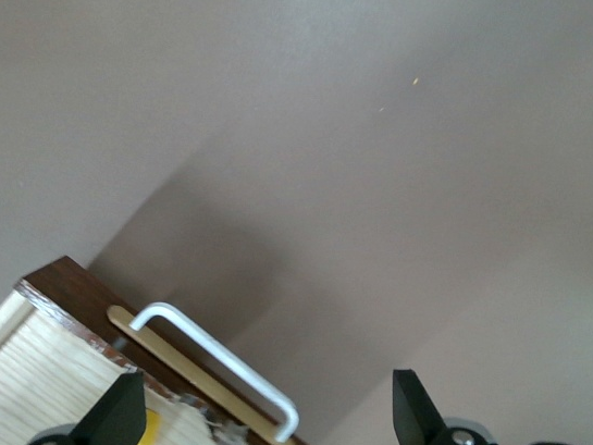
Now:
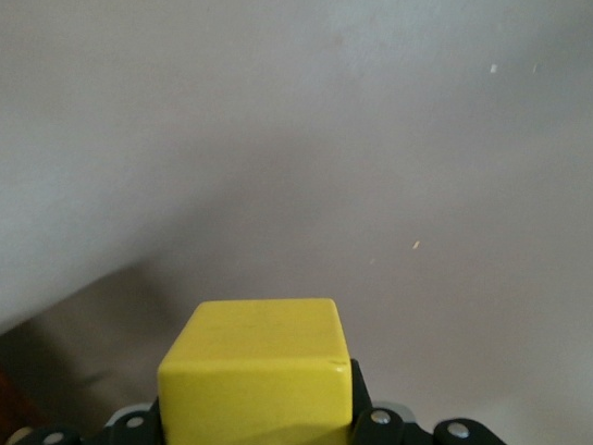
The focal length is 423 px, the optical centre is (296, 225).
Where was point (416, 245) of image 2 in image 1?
[413, 83]
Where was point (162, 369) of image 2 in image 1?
moved
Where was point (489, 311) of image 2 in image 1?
[501, 128]
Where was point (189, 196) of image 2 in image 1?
[202, 96]
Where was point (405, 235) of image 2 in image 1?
[401, 76]
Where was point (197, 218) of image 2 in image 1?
[214, 114]
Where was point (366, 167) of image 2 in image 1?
[346, 22]
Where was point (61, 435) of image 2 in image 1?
on the gripper
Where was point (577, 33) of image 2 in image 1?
out of view
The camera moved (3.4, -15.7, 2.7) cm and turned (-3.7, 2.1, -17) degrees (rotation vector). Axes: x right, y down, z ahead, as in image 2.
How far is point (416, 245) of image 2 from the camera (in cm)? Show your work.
Match in image 1: (413, 83)
Lens distortion: small
Without the rotation = (413, 83) rotated by (3.7, -2.1, 17) degrees = (440, 93)
Shift in y = 93 − 245 = -152 px
Pixels from centre = 93 − 225 = -132 px
Depth = (focal length × move down − pixels from centre × move ahead) ÷ shift = (423 × (-15.7) − (-132) × 2.7) ÷ (-152) = (-6641.1 − (-356.4)) ÷ (-152) = -6284.7 ÷ (-152) = 41.3 cm
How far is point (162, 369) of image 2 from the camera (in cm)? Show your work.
Match in image 1: it moved, so can't triangulate
Estimated depth ≈ 11.2 cm
